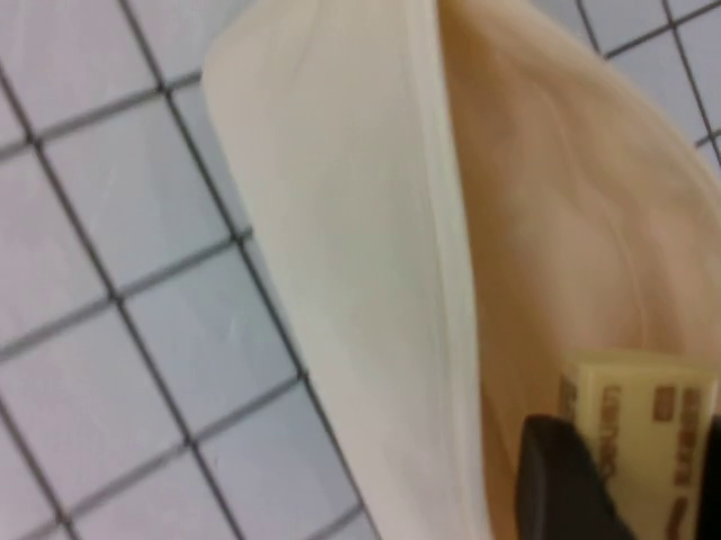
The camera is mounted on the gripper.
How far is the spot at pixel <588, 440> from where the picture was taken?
11.3 centimetres
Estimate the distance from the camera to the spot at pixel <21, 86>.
20.4 centimetres
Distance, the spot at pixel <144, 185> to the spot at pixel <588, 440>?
15.8 centimetres
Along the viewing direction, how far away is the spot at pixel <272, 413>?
23.0 centimetres
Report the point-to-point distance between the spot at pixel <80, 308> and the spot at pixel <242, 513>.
8.4 centimetres
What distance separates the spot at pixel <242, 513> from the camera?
22.6 centimetres
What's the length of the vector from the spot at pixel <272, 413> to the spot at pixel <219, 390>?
2.0 centimetres
